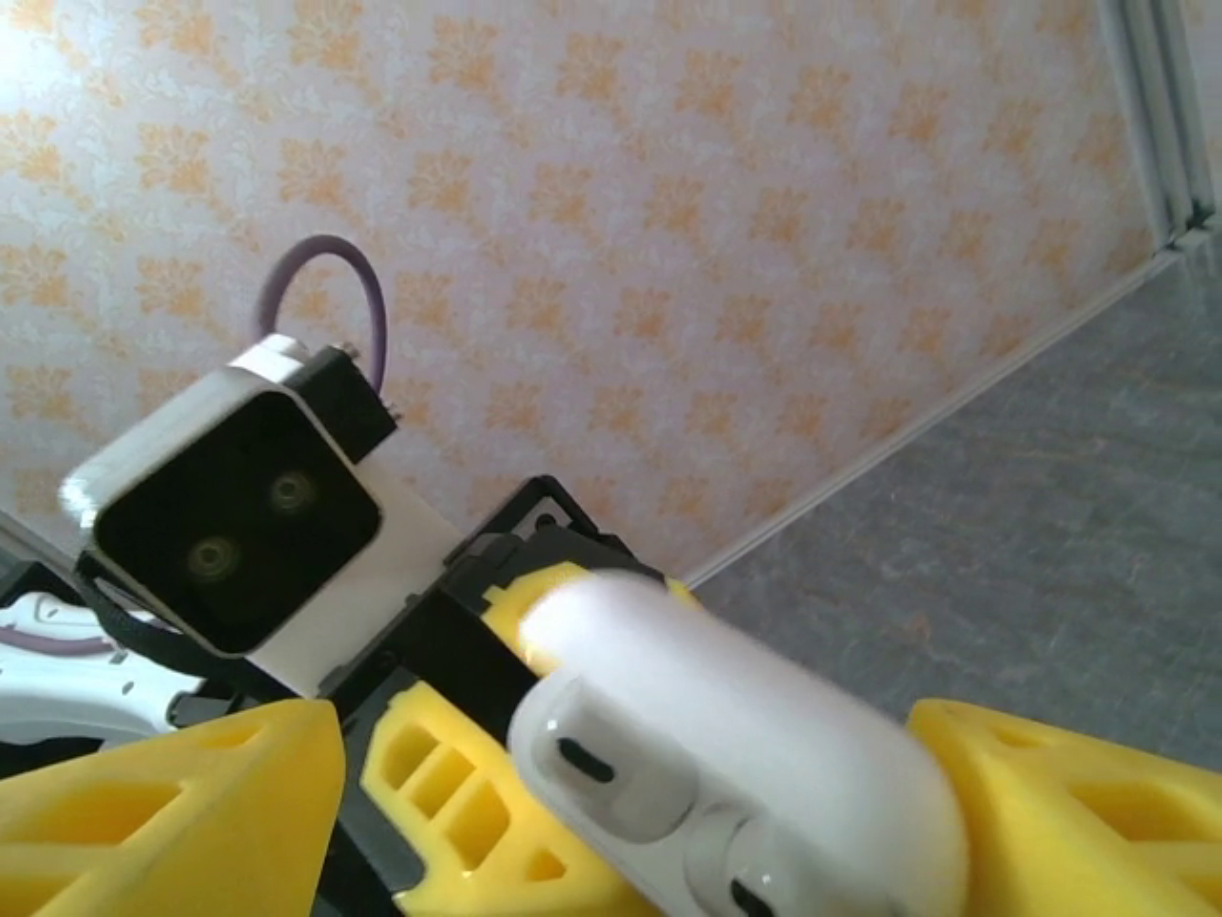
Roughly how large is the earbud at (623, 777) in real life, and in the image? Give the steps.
True span ≈ 2.1 cm
Edge pixels: (544, 724), (682, 816)
Span in the image = √((682 - 544)² + (816 - 724)²) = 166 px
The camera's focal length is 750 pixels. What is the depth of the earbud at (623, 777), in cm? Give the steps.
Depth = focal length · true span / span in the image = 750 · 2.1 / 166 = 9.5 cm
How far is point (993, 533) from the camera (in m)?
0.554
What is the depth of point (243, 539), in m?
0.139
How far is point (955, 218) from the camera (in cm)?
67.9
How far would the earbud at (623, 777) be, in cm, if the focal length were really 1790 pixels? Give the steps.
Depth = focal length · true span / span in the image = 1790 · 2.1 / 166 = 22.6 cm
